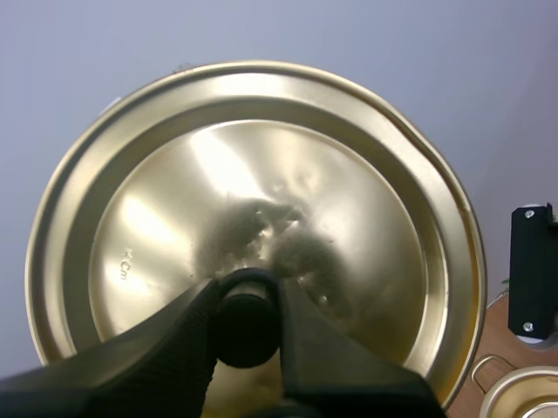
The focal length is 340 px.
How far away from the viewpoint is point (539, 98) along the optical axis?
0.392m

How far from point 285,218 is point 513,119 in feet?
1.246

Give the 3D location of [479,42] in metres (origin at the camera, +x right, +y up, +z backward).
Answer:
(0.194, 0.167, -0.336)

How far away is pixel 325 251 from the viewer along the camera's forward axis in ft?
0.489

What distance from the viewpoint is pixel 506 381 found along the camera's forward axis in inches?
17.16

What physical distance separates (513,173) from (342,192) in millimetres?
396

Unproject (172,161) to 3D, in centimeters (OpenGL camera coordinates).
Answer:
(-5.0, 2.1, -15.0)

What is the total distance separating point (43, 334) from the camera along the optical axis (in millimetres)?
145

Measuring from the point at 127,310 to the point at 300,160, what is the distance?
0.103 m

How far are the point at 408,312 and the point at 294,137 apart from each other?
9.3 centimetres

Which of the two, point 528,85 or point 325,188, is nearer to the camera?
point 325,188

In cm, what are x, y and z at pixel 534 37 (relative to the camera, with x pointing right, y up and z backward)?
(26.2, 18.0, -35.3)

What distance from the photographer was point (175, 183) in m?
0.150

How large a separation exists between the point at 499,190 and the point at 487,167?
47 millimetres

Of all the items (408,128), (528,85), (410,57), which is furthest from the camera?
(528,85)

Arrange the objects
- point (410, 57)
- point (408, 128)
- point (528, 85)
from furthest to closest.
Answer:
point (528, 85), point (410, 57), point (408, 128)

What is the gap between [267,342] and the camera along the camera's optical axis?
10.8 centimetres

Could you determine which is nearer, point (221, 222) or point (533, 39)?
point (221, 222)

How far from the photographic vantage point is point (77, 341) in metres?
0.148

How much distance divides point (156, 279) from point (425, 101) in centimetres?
31.7

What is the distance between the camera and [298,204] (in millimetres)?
149

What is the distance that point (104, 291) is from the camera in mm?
153

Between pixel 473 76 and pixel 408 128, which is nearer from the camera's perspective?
pixel 408 128
